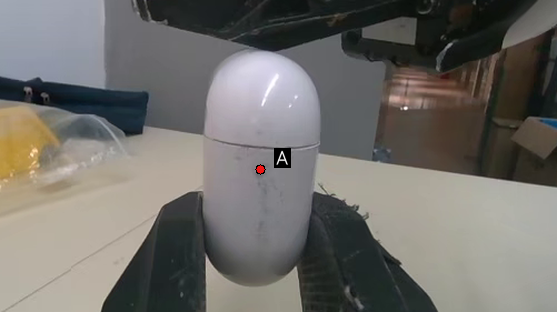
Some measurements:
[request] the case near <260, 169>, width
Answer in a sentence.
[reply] I'd put it at 0.021 m.
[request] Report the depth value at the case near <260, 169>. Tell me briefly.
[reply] Roughly 0.075 m.
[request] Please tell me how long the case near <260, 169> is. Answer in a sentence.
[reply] I'd say 0.043 m.
